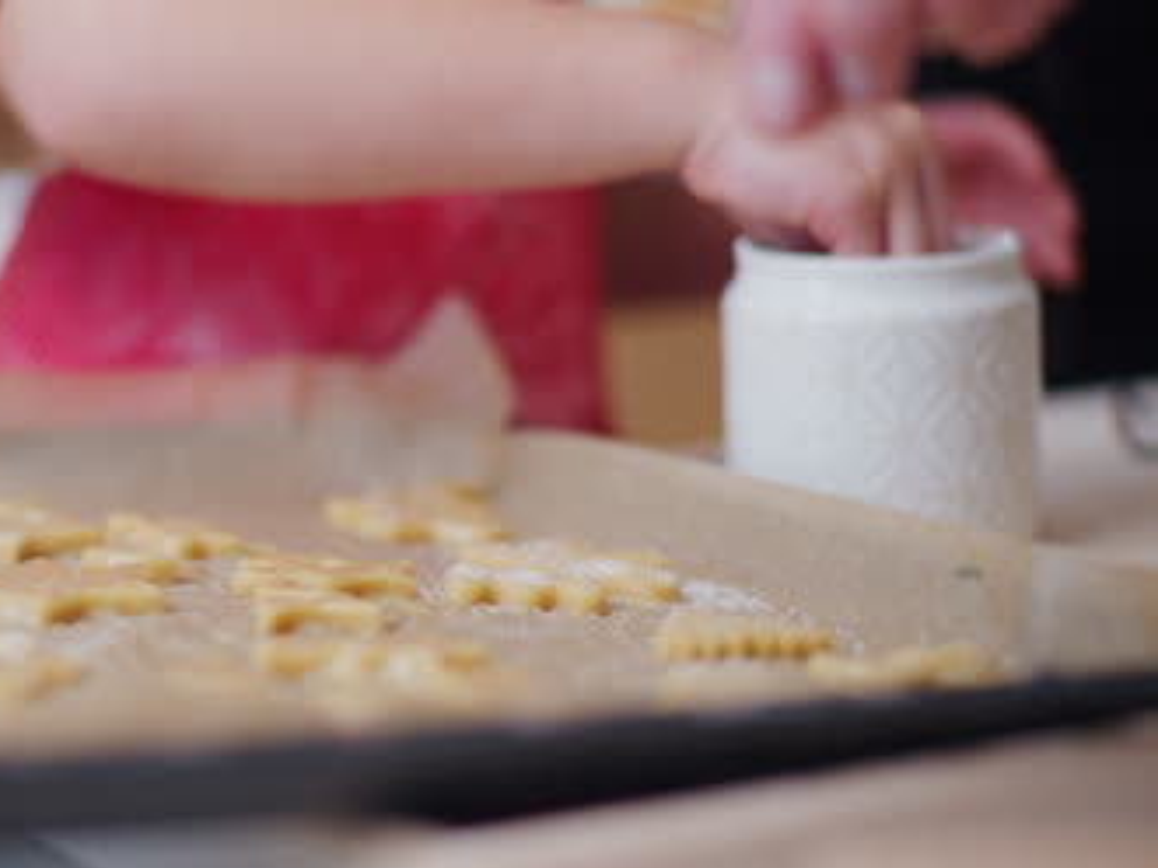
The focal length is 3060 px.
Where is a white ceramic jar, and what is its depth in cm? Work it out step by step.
Position in the image: (890, 379)
Endpoints: (725, 334), (1037, 418)
Size in pixels = sqrt((1037 - 725)**2 + (418 - 334)**2) = 323 px
Physical size ~ 9.6 cm
Depth = focal length * physical size / size in pixels = 3060 * 9.6 / 323 = 90.9 cm
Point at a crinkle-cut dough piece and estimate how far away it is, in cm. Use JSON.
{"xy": [36, 593], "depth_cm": 88.2}
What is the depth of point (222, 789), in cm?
63.6
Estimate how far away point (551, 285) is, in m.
1.226
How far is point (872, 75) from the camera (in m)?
0.927
